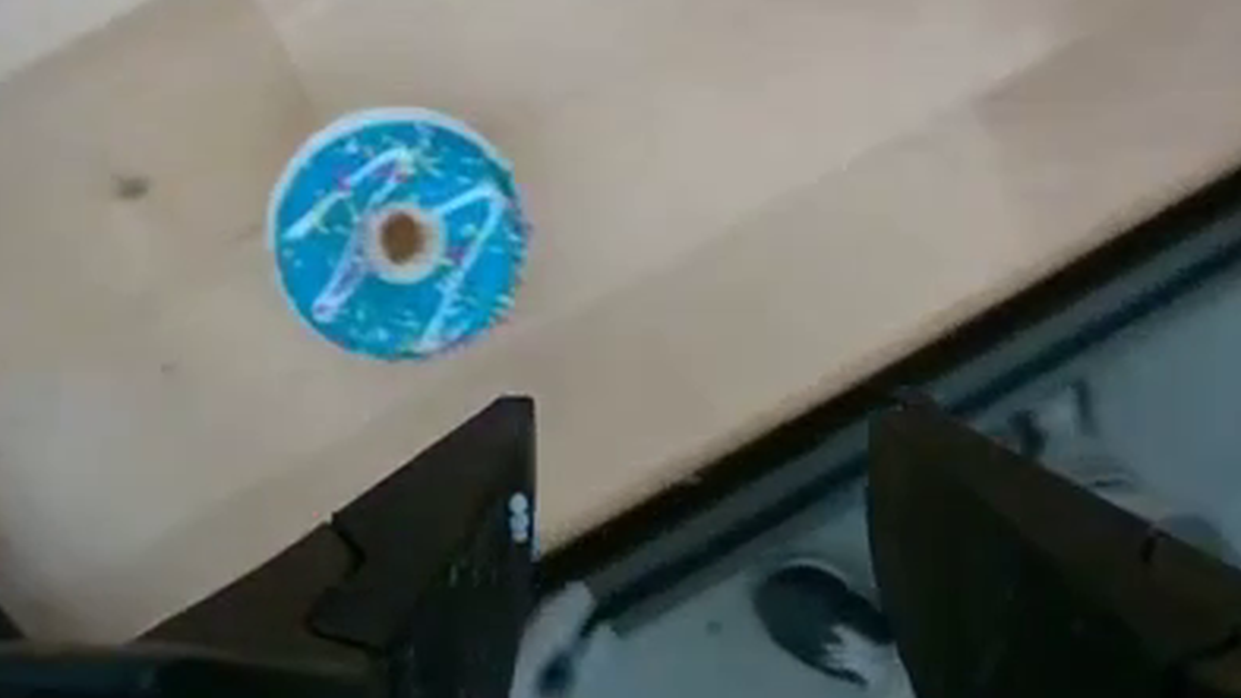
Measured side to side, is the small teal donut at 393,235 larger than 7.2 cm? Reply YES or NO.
NO
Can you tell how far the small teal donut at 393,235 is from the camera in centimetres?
Somewhere near 19.1 cm.
